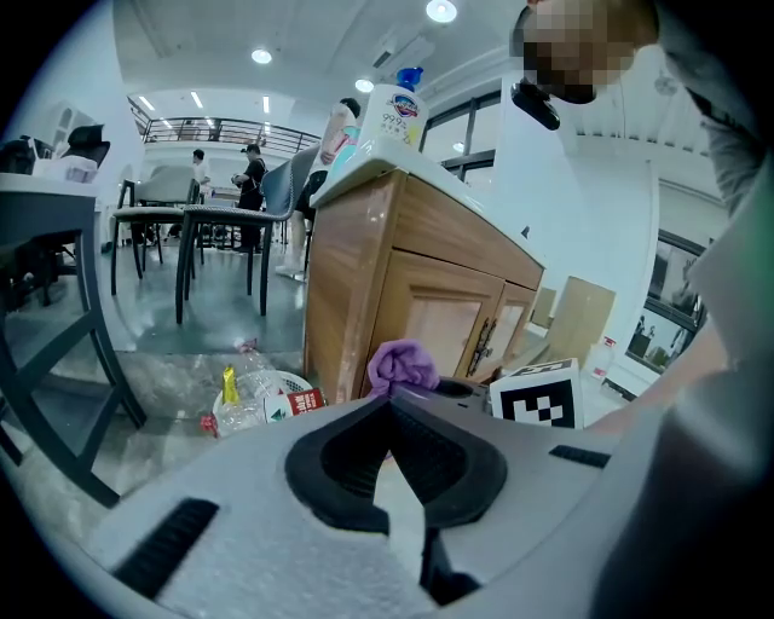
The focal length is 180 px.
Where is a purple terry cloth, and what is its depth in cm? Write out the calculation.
Position in the image: (402, 359)
Endpoints: (368, 370), (433, 362)
Span in the image = √((433 − 368)² + (370 − 362)²) = 65 px
Physical span ≈ 7.6 cm
Distance from the camera = focal length × physical span / span in the image = 180 × 7.6 / 65 = 21.0 cm
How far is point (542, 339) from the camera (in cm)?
174.9
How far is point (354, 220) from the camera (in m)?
0.21
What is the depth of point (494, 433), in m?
0.06
